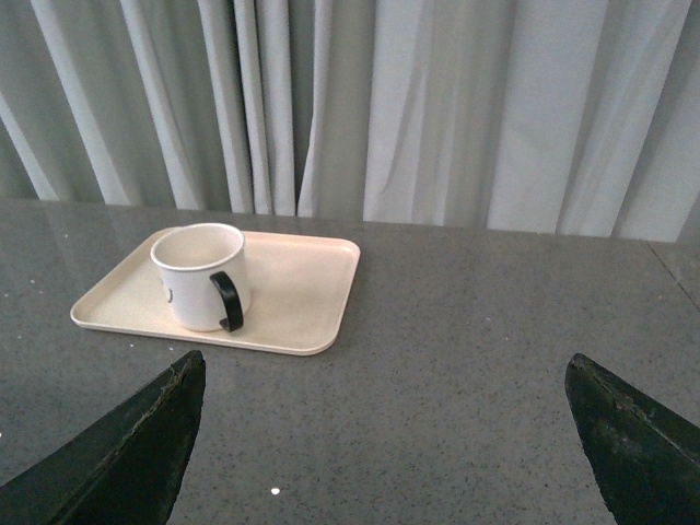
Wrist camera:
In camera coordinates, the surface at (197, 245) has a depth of 49 cm.
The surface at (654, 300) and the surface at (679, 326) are 5 cm apart.
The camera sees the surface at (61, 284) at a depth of 55 cm.
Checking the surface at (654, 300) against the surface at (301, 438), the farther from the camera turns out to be the surface at (654, 300).
